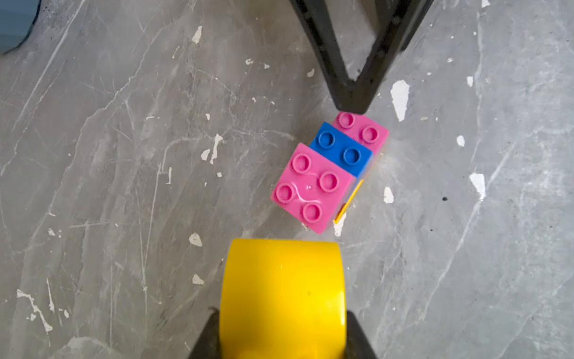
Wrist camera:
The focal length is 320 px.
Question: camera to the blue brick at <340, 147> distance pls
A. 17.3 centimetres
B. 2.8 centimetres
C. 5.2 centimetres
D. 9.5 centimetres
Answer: A

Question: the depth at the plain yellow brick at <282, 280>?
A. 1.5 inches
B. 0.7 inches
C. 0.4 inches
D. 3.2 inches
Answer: D

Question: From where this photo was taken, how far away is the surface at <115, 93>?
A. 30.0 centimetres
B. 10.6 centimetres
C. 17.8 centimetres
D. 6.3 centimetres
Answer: A

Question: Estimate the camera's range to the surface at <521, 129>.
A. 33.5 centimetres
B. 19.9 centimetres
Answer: B

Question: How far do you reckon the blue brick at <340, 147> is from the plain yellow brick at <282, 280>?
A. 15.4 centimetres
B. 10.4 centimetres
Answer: B

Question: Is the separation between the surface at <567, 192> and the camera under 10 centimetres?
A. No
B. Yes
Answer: A

